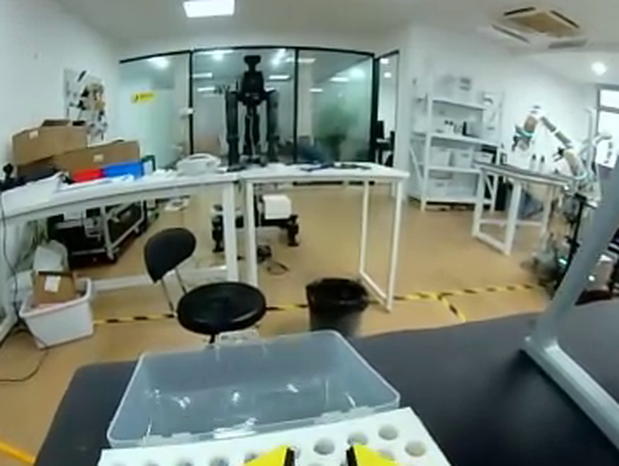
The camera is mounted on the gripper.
> If I'm looking through this camera, how far away is the spot at pixel column 425, row 233? No need to be exact. Write numbers in words.
Three hundred forty-two centimetres.
> Distance of the spot at pixel column 381, row 314 from the lens? No need to be exact. Write numbers in words.
One hundred eighty-eight centimetres.
> Estimate, in the real 3D scene, the distance from the spot at pixel column 102, row 54 to the spot at pixel column 261, row 0. No need to be exact. Write numbers in words.
Two hundred eighteen centimetres.
> Depth-wise, which is further back, the spot at pixel column 573, row 175 or the spot at pixel column 102, row 54?
The spot at pixel column 102, row 54.
